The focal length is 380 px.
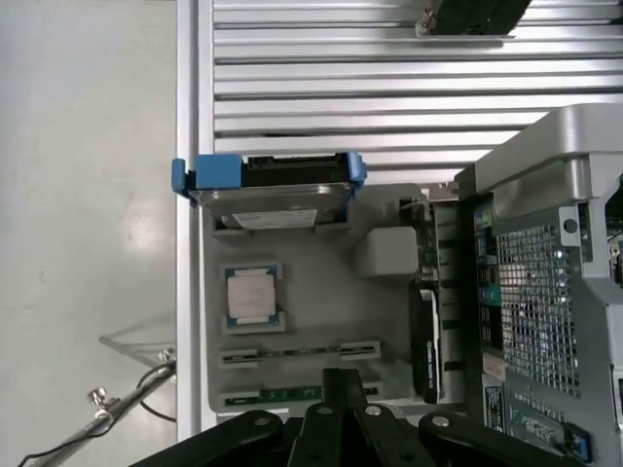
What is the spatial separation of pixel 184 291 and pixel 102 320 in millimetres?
1013

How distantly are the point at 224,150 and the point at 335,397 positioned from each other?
1.062ft

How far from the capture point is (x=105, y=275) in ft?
4.014

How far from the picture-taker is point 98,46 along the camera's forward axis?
4.378 ft

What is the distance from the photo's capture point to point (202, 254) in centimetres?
37.2

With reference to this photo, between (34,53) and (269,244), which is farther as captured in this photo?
(34,53)

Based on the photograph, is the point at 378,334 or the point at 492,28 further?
the point at 492,28

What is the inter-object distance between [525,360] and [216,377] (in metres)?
0.262

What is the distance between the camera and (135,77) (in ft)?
4.322

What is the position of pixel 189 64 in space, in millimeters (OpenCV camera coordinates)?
(-127, -182, 398)

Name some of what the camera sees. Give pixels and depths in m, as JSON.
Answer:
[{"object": "ram", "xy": [277, 394], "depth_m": 0.345}, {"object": "tray", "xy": [321, 303], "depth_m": 0.369}]

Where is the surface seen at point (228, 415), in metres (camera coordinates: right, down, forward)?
(-0.078, 0.169, 0.361)

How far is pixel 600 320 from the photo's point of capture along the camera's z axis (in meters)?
0.215

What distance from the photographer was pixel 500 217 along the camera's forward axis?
0.323m

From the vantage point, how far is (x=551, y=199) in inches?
9.94

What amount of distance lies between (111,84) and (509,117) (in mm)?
1343

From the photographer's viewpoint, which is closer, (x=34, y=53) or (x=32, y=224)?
(x=32, y=224)

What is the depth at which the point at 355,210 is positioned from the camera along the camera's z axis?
0.381m
